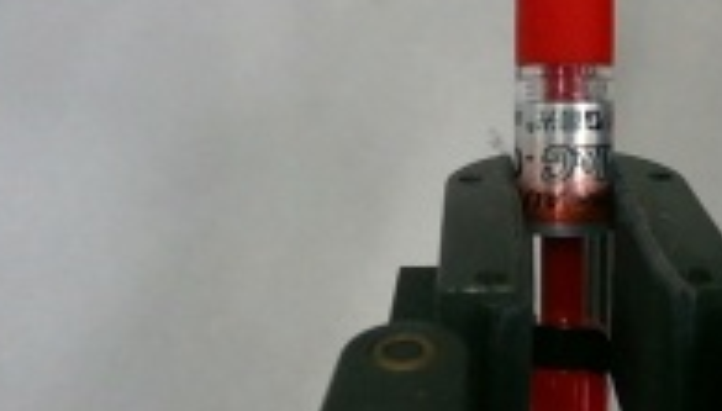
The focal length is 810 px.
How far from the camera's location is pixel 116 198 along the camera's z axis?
171mm

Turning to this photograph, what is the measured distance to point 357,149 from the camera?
174mm

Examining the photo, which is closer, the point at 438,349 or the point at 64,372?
the point at 438,349

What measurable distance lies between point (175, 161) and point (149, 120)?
1.0cm

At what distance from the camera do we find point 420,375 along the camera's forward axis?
6.9cm

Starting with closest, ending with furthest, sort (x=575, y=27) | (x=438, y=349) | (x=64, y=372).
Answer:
(x=438, y=349) < (x=575, y=27) < (x=64, y=372)

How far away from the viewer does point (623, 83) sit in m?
0.18

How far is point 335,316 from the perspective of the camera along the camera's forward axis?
0.546ft

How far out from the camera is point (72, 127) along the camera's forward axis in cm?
17.4

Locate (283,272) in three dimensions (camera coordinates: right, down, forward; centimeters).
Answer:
(-1.5, 1.3, 16.8)

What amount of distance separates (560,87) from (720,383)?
44 millimetres

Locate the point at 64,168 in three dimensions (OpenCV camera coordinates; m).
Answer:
(-0.058, -0.008, 0.172)

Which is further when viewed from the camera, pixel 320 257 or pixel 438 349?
pixel 320 257

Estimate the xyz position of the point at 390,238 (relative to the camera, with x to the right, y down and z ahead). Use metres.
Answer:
(0.007, 0.007, 0.170)

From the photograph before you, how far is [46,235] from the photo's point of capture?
0.556ft

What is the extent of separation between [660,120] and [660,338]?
0.11 meters

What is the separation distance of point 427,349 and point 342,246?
9.8cm

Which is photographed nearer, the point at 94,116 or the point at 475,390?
the point at 475,390

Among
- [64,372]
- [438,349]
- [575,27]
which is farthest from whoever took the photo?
[64,372]

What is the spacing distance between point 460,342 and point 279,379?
9.7cm

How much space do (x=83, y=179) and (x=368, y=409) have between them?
122mm

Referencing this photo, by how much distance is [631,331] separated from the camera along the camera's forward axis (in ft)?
0.29

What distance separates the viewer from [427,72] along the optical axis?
0.583ft
